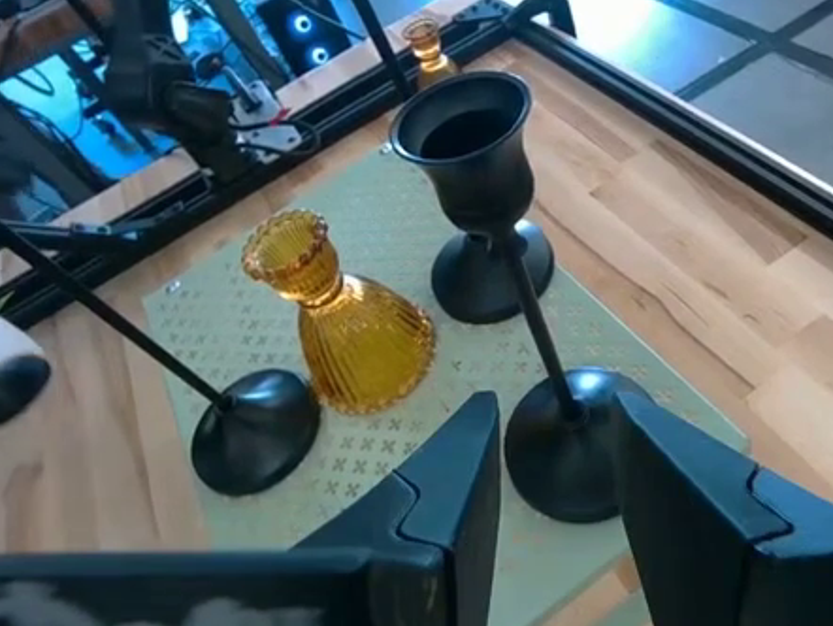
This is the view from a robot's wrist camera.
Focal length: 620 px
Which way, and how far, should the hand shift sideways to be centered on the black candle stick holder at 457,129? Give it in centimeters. That's 2.3 centimeters left.
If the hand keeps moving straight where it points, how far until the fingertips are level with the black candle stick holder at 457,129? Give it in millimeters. About 51 millimeters.
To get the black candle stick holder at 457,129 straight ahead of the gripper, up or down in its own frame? Shift up.
